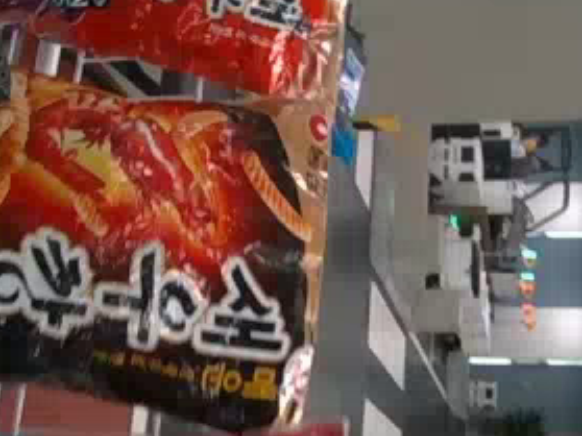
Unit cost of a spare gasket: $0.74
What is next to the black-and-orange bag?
A shiny red pack is next to the black-and-orange bag.
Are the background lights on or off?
The lights in the background are on.
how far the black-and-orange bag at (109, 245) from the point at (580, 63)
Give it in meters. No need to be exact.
1.9 m
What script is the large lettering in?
The large lettering is in Korean script.
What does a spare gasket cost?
$0.74
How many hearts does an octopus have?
An octopus has three hearts.
